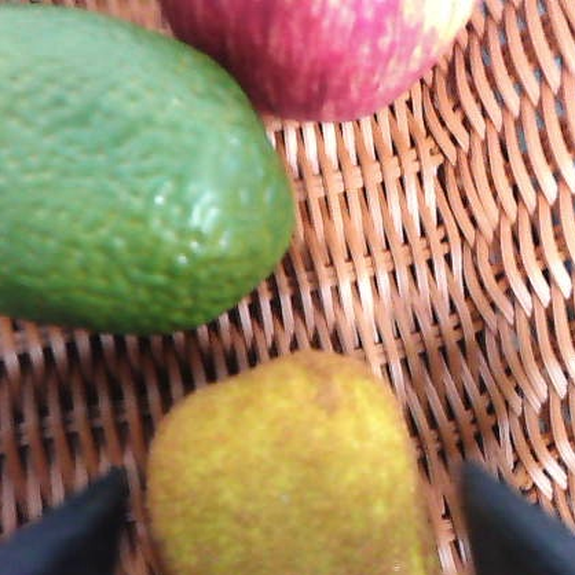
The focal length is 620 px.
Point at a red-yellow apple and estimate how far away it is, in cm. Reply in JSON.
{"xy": [319, 48], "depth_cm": 11.4}
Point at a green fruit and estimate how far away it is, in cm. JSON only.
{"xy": [63, 167], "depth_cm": 10.1}
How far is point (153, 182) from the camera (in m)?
0.10
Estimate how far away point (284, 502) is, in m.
0.10
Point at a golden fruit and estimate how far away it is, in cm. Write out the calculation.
Location: (293, 508)
Edge pixels: (150, 524), (426, 500)
Apparent size = √((426 − 150)² + (524 − 500)²) = 277 px
Physical size ≈ 4.8 cm
Distance = focal length × physical size ÷ apparent size = 620 × 4.8 ÷ 277 = 10.7 cm
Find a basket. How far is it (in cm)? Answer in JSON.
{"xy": [561, 275], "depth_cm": 14.1}
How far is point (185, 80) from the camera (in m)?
0.11
